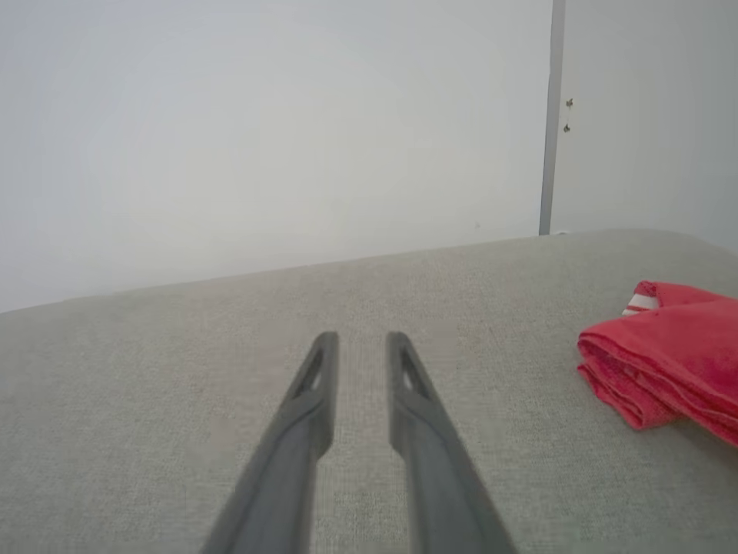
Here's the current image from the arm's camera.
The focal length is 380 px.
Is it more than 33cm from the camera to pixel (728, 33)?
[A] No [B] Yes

B

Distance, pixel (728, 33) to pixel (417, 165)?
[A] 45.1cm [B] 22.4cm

A

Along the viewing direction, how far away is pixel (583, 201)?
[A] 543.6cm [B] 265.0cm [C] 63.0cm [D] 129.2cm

C

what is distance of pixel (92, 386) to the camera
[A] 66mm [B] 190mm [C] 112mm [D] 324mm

D

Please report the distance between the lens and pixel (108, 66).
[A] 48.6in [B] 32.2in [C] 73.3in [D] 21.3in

D

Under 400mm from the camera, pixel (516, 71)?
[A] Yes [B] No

B

